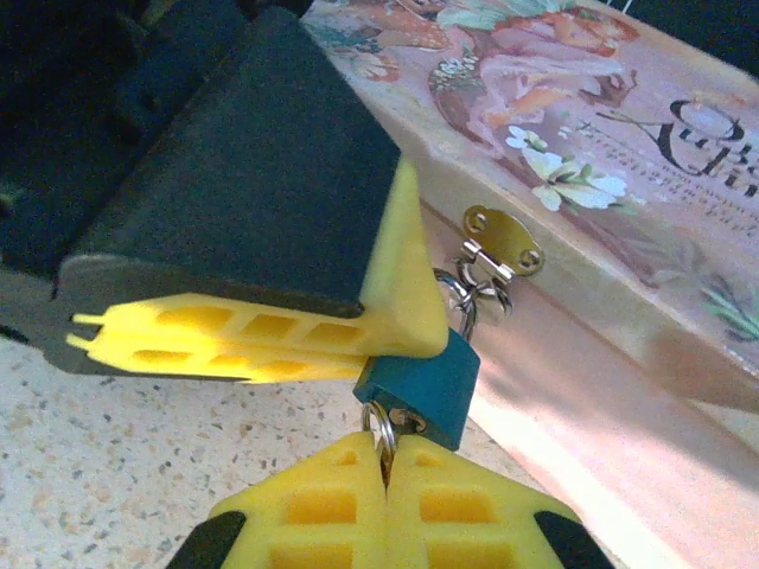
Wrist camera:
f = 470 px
For someone behind the camera facing the same way, is the metal hasp at (504, 243) on their right-hand side?

Yes

Ranked by vertical place in the image, with rank 1 nearest the top edge, which of the metal hasp at (504, 243) or the keyhole at (406, 417) has the higher-numbered rank?

The keyhole

If the hand sits mid-frame, which side of it, left or right, has more room to spare because of the metal hasp at (504, 243)?

Left

